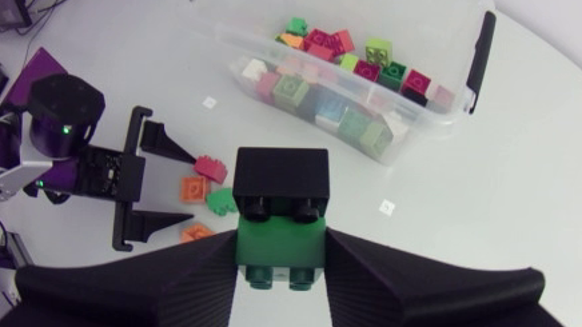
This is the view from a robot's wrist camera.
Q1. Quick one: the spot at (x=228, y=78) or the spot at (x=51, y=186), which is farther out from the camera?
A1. spot at (x=228, y=78)

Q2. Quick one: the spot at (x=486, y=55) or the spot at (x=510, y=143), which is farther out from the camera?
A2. spot at (x=510, y=143)

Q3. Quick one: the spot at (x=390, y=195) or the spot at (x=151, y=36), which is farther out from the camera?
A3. spot at (x=151, y=36)

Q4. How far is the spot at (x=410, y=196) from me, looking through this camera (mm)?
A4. 346

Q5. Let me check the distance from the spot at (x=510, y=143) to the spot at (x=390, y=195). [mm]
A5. 204

